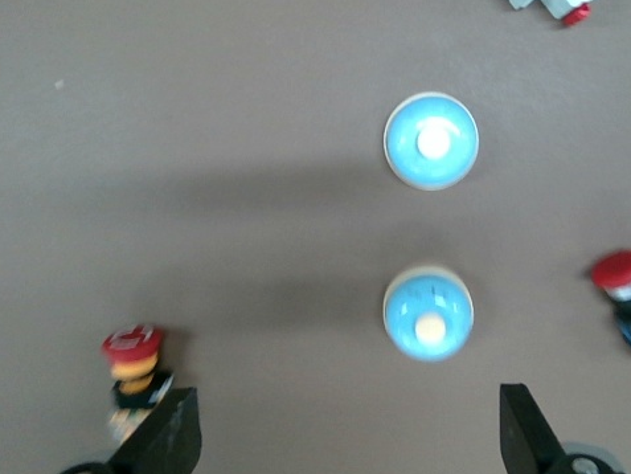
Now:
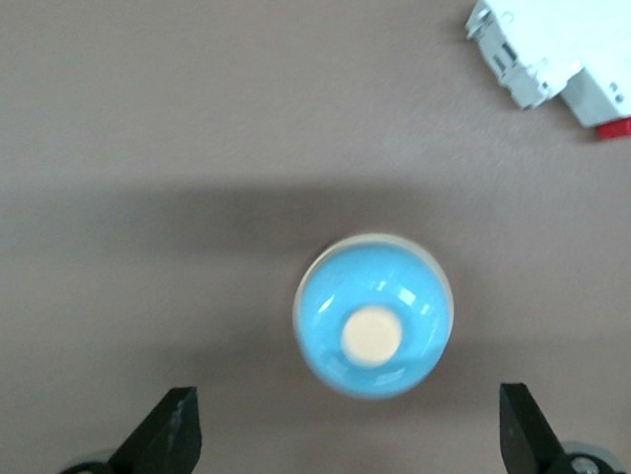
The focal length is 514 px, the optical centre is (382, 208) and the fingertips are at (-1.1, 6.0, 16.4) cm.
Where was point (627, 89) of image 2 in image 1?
out of view
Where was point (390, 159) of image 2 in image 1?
[436, 47]
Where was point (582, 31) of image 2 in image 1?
out of view
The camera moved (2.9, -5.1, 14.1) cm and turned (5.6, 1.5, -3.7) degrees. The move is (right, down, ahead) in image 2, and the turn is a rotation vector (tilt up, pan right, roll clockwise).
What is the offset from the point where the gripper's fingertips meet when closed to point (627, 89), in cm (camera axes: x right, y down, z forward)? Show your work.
In image 1: out of view, so can't triangulate
Depth ≈ 17.8 cm
Right of the camera = (x - centre x) × depth / focal length = (627 - 382) × 17.8 / 514 = 8.5 cm
Down from the camera = (y - centre y) × depth / focal length = (89 - 208) × 17.8 / 514 = -4.1 cm
Offset = (right, down, depth) - fingertips = (8.5, -4.1, 17.8) - (-1.1, 6.0, 16.4) = (9.6, -10.1, 1.4) cm
Would closing now pinch that exact spot? no
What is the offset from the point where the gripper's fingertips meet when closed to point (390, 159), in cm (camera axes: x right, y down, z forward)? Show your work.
In image 1: (436, 47)
Lens distortion: small
Corrected for the turn = (436, 47) rotated by (-5.6, -1.5, 3.7) degrees = (430, 104)
Shift in y = 104 - 159 = -55 px
Pixels from centre = 104 - 208 = -104 px
Depth = (focal length × move down - pixels from centre × move ahead) / shift = (514 × (-5.1) - (-104) × 14.1) / (-55) = (-2621.4 - (-1466.4)) / (-55) = -1155 / (-55) = 21.0 cm
Right of the camera = (x - centre x) × depth / focal length = (390 - 382) × 21.0 / 514 = 0.3 cm
Down from the camera = (y - centre y) × depth / focal length = (159 - 208) × 21.0 / 514 = -2.0 cm
Offset = (right, down, depth) - fingertips = (0.3, -2.0, 21.0) - (-1.1, 6.0, 16.4) = (1.4, -8.0, 4.6) cm
Would closing now pinch that exact spot? no
